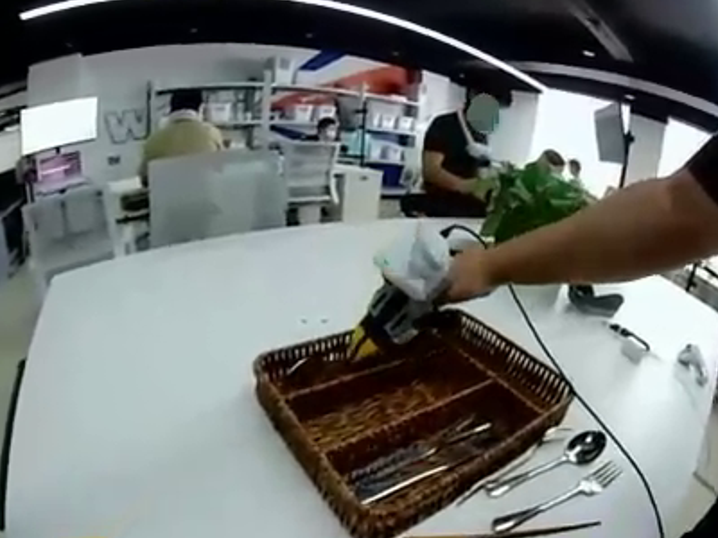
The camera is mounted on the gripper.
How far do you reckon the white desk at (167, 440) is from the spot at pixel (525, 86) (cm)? 632.6
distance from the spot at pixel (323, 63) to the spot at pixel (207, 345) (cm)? 499.0
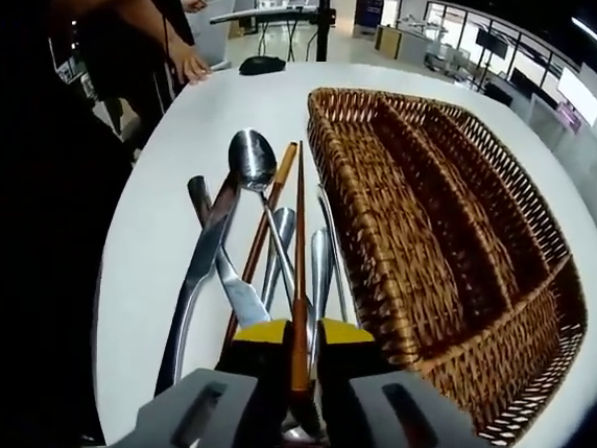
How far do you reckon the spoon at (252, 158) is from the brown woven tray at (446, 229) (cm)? 17.2
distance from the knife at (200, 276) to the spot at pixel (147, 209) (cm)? 9.7
